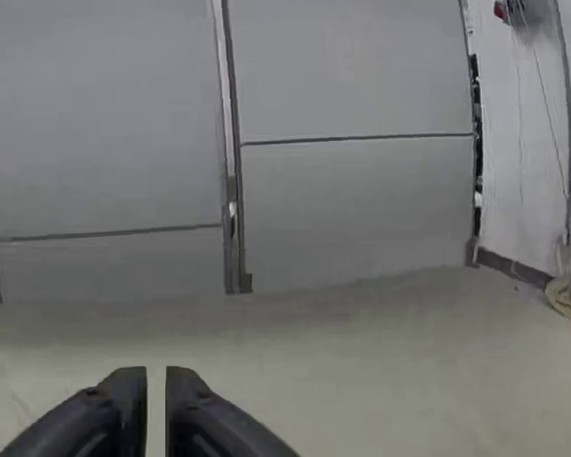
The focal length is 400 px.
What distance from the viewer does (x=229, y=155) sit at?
1520 mm

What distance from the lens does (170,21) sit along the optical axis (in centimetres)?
134.1

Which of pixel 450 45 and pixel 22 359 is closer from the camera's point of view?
pixel 22 359

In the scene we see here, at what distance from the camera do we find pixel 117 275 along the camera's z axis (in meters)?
1.473

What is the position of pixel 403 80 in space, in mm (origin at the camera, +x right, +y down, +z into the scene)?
(539, -612, 1667)

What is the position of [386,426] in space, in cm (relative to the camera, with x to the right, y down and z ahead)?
(19.2, 33.3, 65.0)

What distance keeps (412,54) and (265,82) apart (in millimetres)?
705

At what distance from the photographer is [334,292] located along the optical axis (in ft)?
3.989

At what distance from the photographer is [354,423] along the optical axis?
0.659 m

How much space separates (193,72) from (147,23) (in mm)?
262

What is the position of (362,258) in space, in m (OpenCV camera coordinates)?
(0.338, 0.130, 1.759)

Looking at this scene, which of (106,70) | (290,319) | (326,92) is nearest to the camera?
(290,319)

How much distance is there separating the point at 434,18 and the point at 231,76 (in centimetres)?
102.2

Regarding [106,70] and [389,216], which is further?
[389,216]

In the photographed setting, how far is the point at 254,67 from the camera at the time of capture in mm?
1456

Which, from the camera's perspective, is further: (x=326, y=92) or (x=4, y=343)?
(x=326, y=92)

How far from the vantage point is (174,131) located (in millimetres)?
1434

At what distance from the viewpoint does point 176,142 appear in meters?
1.445

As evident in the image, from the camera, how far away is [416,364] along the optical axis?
82.8cm

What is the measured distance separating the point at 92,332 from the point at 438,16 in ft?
6.215

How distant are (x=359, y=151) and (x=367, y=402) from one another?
113.7 centimetres

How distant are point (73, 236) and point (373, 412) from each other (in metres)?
1.237

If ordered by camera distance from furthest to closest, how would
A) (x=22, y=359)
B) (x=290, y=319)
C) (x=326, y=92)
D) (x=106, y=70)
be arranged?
(x=326, y=92) > (x=106, y=70) > (x=290, y=319) > (x=22, y=359)
